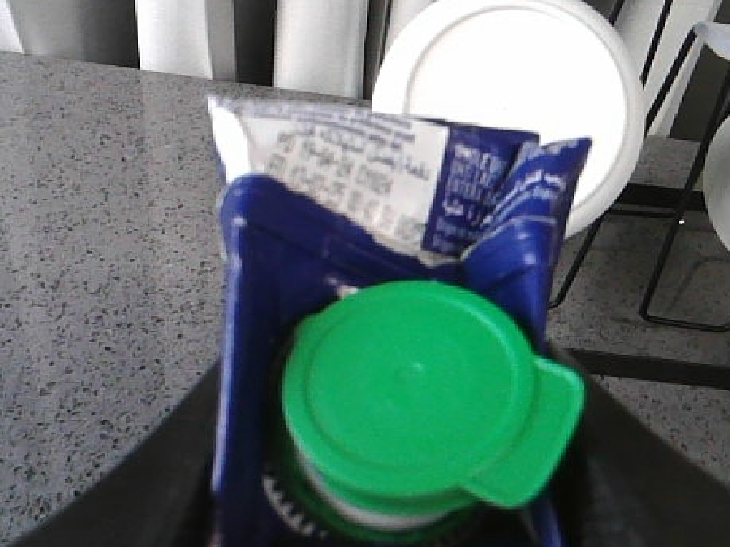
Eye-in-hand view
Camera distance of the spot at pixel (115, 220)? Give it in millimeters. around 389 mm
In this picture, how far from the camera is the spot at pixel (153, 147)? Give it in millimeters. around 433 mm
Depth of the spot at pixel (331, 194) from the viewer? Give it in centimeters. around 9.5 cm
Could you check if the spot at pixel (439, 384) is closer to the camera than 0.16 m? yep
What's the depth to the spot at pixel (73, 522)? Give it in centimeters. around 7.5 cm
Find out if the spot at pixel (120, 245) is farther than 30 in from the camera nope
